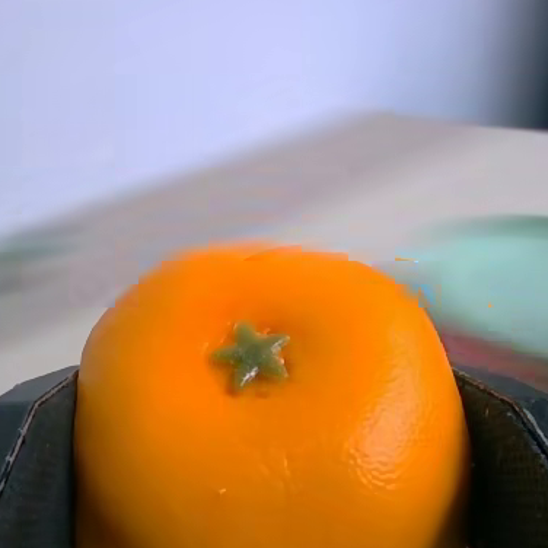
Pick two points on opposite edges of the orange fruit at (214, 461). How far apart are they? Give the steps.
Real size ≈ 5.4 cm
Edges: (78, 458), (466, 469)
Size in the image = √((466 - 78)² + (469 - 458)²) = 388 px
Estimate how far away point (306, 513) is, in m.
0.070
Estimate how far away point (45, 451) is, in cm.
7.7
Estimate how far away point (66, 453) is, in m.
0.083
